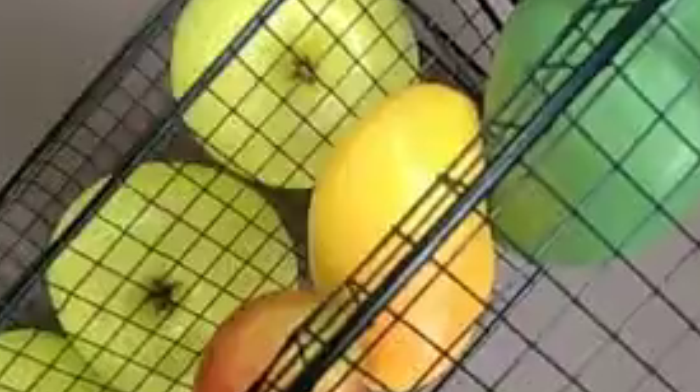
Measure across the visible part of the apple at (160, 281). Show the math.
Real span ≈ 10.5 cm
Edge pixels: (86, 361), (249, 186)
Span in the image = √((249 − 86)² + (361 − 186)²) = 239 px
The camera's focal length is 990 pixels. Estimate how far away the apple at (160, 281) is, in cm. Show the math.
Depth = focal length × real span / span in the image = 990 × 10.5 / 239 = 43.5 cm
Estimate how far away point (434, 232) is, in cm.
15.2
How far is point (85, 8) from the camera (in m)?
0.486
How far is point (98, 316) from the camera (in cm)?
42.5
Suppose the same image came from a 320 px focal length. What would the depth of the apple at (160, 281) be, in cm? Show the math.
Depth = focal length × real span / span in the image = 320 × 10.5 / 239 = 14.1 cm
